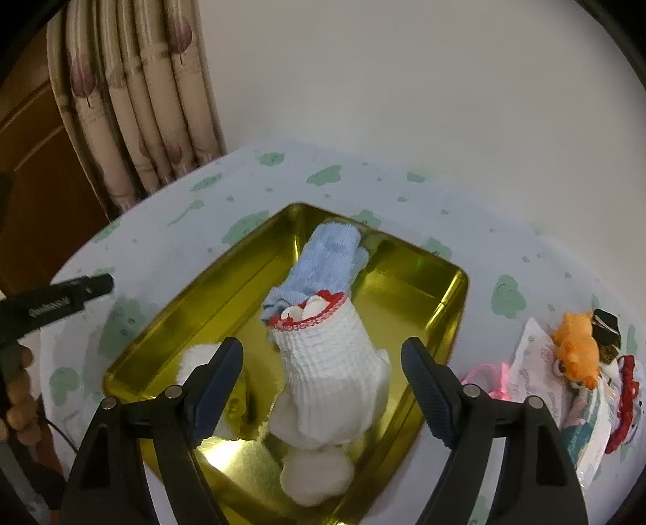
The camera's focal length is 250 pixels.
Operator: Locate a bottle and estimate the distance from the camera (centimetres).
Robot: This image doesn't seem to have a bottle in it.
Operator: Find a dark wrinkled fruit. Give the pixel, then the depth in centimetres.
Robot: I don't see a dark wrinkled fruit.
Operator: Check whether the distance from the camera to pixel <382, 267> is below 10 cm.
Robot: No.
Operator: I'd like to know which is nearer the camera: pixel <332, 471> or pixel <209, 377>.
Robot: The closer one is pixel <209, 377>.
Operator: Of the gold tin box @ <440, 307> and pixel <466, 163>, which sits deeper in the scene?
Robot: Pixel <466, 163>.
